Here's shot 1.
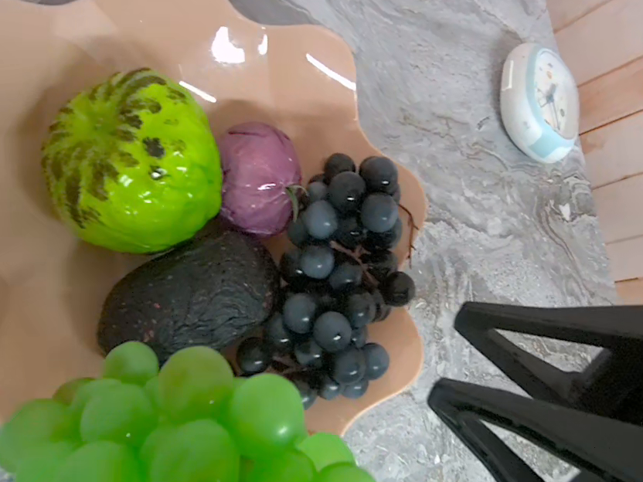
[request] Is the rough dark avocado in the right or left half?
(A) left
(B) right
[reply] A
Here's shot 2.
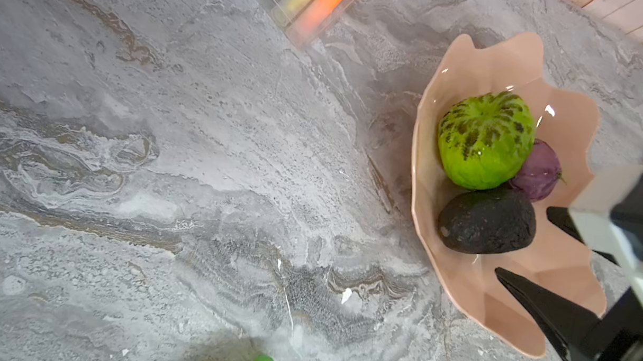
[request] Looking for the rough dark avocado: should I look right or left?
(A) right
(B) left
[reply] A
